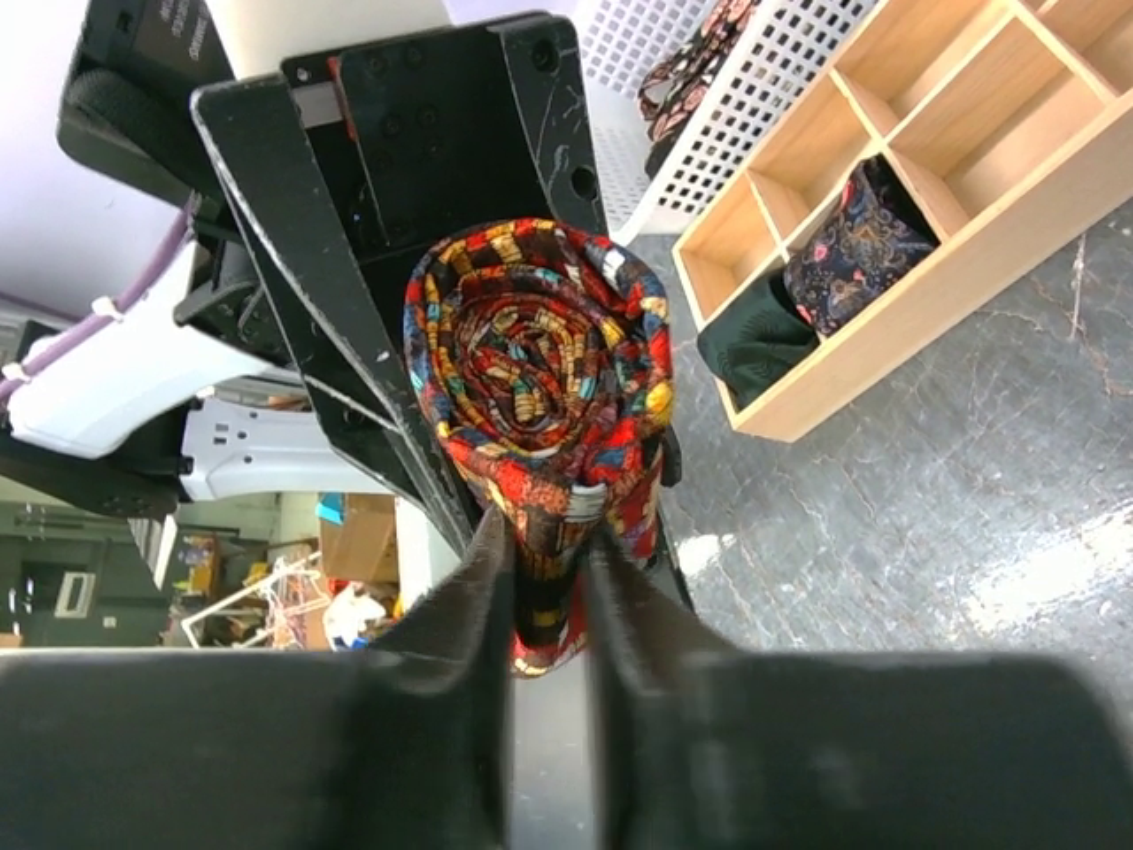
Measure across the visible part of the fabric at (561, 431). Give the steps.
Real size ≈ 4.2 cm
Endpoints: (458, 469), (671, 392)
Size in pixels = √((671 − 458)² + (469 − 392)²) = 226 px
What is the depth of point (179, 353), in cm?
33.8
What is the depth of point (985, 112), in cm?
34.7
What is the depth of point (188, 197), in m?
0.26
